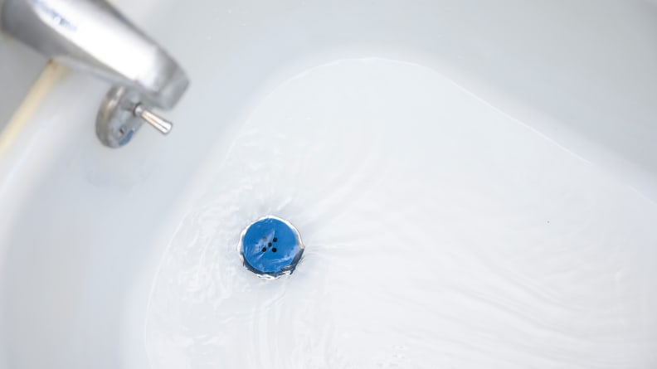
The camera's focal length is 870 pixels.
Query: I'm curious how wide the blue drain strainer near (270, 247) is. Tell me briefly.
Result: Best guess: 7.0 cm.
